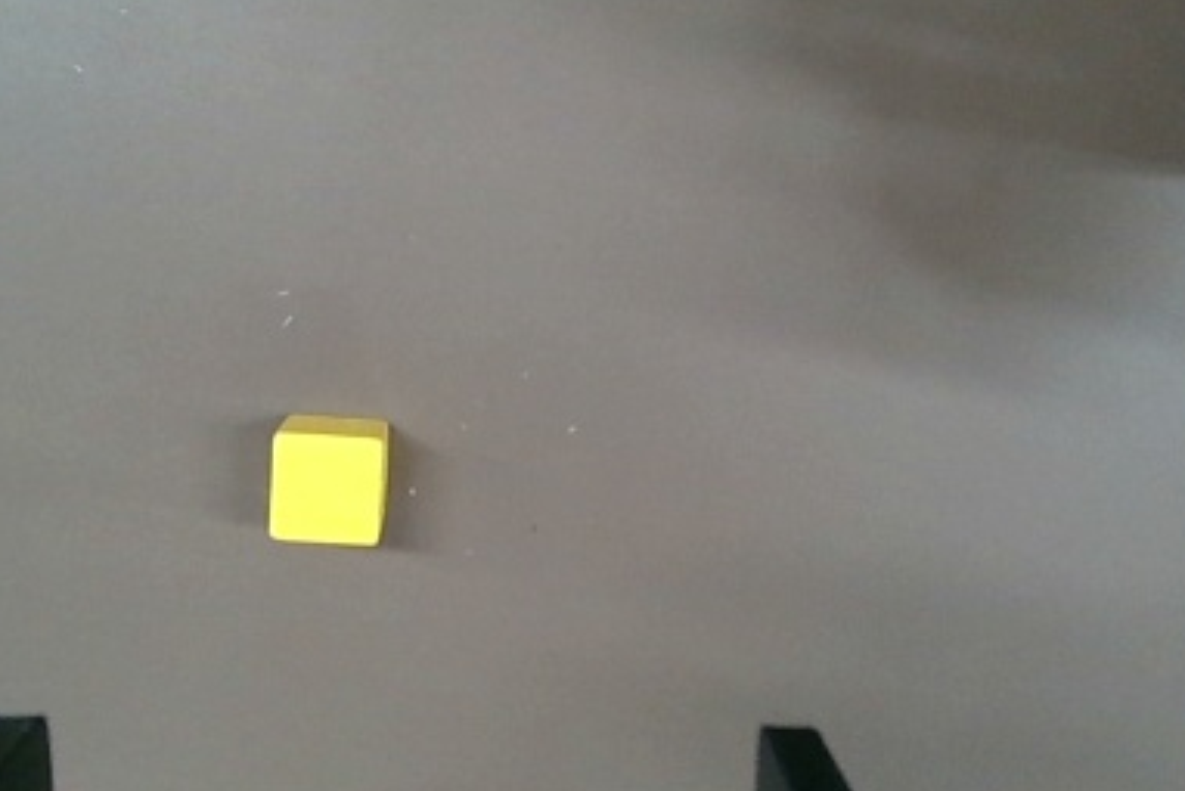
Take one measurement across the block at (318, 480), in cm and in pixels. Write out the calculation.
Physical span: about 5.4 cm
Endpoints: (267, 477), (388, 484)
Span in the image = sqrt((388 - 267)^2 + (484 - 477)^2) = 121 px
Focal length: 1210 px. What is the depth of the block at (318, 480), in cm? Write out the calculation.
Depth = focal length * physical span / span in the image = 1210 * 5.4 / 121 = 54.0 cm
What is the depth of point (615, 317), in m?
0.581
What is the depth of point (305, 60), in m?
0.569
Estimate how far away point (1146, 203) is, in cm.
57.8
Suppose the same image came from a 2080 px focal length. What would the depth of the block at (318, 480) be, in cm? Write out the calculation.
Depth = focal length * physical span / span in the image = 2080 * 5.4 / 121 = 92.8 cm
